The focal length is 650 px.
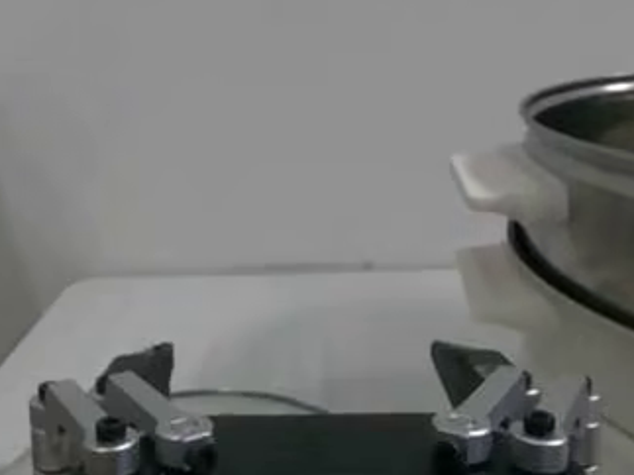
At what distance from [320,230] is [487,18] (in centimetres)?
26.4

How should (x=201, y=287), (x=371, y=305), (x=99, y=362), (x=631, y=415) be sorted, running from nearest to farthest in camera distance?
1. (x=631, y=415)
2. (x=99, y=362)
3. (x=371, y=305)
4. (x=201, y=287)

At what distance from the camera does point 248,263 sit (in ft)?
2.32

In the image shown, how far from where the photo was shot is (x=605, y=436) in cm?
31.3

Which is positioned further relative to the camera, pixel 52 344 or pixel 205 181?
pixel 205 181

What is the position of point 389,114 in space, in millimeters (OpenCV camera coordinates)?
(70, -122, 646)

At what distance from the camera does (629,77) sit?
43.9 centimetres

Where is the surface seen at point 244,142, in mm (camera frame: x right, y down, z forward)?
(-76, -98, 658)

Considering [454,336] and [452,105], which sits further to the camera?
[452,105]

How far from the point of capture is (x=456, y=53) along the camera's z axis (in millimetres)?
624

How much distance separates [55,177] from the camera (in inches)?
26.56

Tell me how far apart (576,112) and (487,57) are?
0.23 metres

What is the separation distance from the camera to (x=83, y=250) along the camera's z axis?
705 mm

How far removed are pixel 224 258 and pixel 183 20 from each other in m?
0.25

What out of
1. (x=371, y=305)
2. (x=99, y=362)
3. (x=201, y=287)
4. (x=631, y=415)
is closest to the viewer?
(x=631, y=415)

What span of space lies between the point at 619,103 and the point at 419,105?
0.24 meters

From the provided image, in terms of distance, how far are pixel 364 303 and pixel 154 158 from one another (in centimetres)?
26.2

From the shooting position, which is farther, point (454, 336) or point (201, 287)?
point (201, 287)

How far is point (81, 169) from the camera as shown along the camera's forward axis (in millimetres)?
671

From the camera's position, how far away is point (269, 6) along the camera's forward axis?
60.9 cm

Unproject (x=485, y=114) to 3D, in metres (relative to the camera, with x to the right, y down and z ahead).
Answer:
(0.164, -0.121, 0.644)

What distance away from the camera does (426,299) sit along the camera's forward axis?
2.068ft

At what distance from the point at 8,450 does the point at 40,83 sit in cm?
37.0
